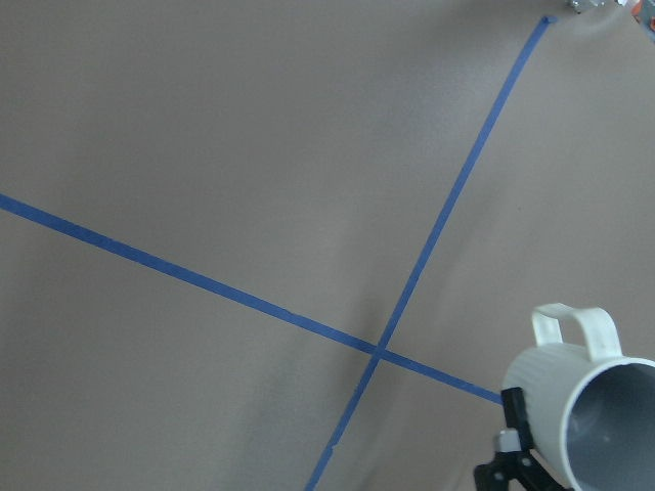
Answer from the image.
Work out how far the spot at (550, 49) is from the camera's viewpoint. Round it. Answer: 0.45 m
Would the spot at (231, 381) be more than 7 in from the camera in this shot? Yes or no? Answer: yes
